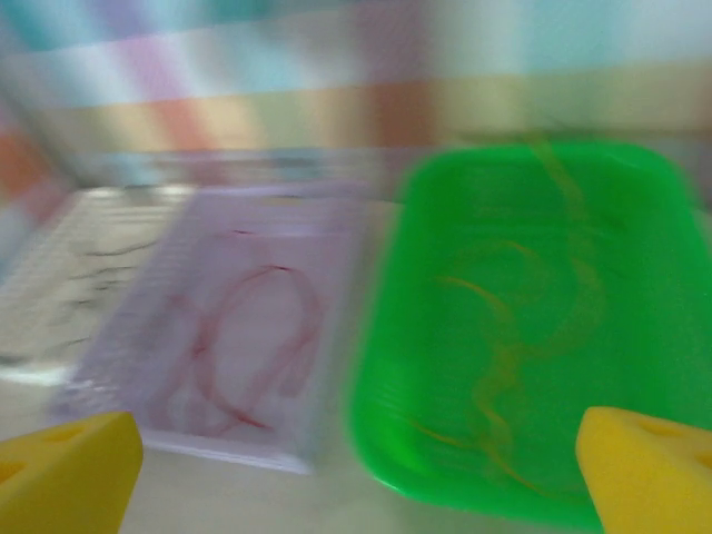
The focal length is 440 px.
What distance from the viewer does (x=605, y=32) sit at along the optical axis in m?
0.41

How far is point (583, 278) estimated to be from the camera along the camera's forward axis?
45.8cm

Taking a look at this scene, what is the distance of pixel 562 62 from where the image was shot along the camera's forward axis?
441 millimetres

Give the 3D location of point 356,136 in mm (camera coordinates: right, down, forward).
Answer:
(8, -177, 583)

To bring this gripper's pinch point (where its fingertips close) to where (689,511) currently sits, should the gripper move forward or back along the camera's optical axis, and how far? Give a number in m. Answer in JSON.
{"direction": "back", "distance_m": 0.028}

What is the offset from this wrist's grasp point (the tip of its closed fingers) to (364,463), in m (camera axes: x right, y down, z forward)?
(0.008, 0.096, 0.201)

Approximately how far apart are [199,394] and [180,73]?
1.395 feet

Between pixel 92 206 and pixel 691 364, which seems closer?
pixel 691 364

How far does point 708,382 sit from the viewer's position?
29.9cm

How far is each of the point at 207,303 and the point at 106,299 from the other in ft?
0.55

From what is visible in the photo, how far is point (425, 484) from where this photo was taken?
0.908 feet

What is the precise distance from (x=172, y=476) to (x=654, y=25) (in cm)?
61.7

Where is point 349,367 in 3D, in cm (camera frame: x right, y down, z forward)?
(-0.1, 10.3, 45.5)

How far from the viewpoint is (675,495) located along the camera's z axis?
6.7 centimetres

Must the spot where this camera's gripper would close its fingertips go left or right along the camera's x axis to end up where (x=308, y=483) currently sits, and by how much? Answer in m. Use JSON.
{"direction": "left", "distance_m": 0.039}

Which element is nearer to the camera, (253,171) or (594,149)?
(594,149)

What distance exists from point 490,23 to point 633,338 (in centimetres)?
33.4

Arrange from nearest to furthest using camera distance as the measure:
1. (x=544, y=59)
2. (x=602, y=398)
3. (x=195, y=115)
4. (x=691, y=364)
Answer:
(x=691, y=364) → (x=602, y=398) → (x=544, y=59) → (x=195, y=115)

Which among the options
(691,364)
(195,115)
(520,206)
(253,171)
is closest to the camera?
(691,364)

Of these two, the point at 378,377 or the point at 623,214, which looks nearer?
the point at 378,377

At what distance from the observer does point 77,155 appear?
2.616 feet

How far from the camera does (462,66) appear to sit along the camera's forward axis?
47.3cm

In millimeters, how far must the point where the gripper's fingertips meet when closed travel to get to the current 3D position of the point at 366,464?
222

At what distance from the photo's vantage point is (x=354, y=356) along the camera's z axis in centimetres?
46.4

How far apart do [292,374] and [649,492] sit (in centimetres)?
41.4

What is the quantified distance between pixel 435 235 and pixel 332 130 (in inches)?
8.07

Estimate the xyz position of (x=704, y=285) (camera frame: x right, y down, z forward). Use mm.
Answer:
(265, 13, 324)
